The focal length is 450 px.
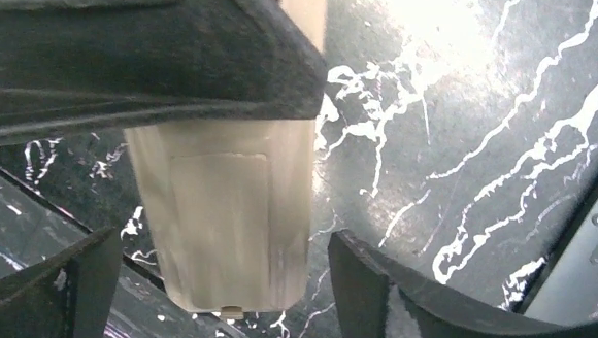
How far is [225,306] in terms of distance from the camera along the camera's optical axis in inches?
5.61

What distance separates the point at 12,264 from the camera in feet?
1.156

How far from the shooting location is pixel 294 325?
354mm

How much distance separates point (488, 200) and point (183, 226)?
0.826ft

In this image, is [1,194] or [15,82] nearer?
[15,82]

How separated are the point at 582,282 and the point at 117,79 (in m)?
0.340

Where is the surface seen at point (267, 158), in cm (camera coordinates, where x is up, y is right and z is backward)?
(0.3, -0.8, -10.8)

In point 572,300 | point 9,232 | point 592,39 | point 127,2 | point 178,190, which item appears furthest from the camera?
point 9,232

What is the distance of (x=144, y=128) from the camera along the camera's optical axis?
103 mm

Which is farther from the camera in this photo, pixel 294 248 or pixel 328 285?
pixel 328 285

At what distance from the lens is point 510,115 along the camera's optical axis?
0.298m

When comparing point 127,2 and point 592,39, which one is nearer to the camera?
point 127,2

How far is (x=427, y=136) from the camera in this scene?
0.304 metres

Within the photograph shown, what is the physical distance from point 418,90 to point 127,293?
0.895 feet

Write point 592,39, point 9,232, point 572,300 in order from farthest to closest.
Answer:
point 9,232, point 572,300, point 592,39

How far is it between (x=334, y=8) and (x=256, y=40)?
0.216m

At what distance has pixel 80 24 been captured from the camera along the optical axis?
7.4cm

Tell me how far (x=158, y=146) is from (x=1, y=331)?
0.051 metres

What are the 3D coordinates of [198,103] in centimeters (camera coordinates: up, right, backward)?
(1.3, -2.0, -8.7)

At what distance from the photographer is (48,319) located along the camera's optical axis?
88mm

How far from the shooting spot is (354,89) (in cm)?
29.7

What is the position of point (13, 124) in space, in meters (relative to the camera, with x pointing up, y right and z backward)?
(0.008, -0.050, -0.073)

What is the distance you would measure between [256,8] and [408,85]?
230mm
